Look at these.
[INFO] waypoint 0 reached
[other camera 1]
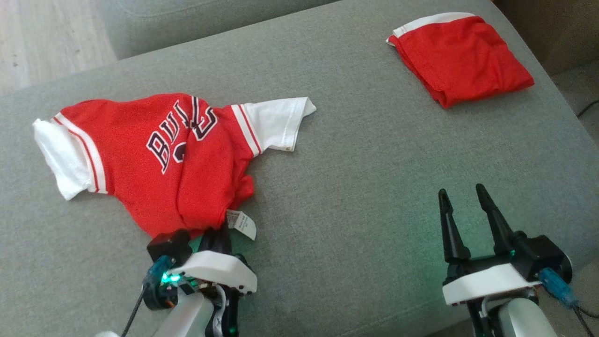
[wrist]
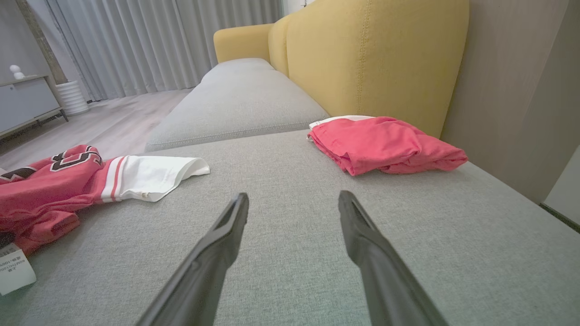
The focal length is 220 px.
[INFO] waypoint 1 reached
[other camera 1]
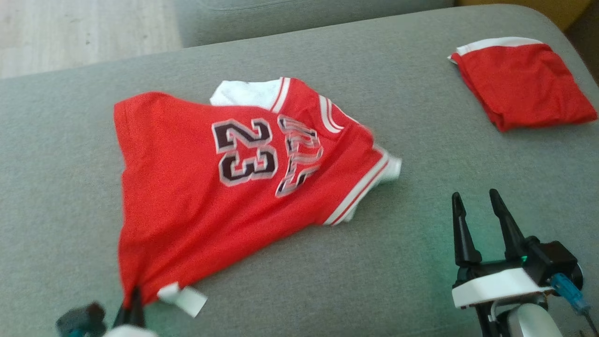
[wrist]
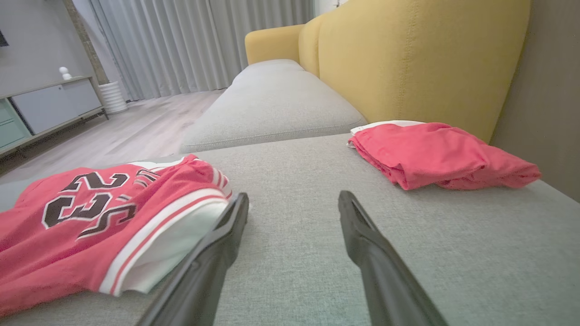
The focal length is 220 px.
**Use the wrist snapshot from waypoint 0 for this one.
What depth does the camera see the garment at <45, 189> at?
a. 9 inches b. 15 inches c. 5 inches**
a.

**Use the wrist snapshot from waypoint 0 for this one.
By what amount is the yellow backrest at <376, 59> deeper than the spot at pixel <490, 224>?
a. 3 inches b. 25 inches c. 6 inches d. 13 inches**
d.

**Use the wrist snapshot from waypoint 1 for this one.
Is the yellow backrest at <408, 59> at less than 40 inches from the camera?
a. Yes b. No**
a.

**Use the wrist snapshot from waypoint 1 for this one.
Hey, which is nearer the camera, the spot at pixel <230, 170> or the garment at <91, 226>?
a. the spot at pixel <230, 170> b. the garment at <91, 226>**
b.

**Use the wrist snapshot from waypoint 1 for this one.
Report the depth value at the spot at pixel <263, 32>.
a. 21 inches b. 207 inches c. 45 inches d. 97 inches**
d.

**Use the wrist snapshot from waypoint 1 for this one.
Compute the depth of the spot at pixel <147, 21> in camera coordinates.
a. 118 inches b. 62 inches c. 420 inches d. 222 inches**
a.

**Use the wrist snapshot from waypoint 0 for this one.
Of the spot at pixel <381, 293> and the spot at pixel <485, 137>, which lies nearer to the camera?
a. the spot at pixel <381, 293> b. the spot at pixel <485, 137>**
a.

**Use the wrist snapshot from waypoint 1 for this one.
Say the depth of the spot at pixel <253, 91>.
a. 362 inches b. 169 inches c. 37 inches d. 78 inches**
c.

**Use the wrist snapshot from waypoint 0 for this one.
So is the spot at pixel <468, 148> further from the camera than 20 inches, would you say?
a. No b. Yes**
b.

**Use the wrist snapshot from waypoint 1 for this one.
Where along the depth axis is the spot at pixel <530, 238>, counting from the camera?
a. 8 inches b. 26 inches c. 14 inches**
a.

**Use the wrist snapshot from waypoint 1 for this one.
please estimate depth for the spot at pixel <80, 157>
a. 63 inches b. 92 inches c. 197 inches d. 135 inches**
a.

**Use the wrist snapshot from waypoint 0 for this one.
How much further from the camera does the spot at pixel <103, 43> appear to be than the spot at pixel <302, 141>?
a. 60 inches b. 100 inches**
b.

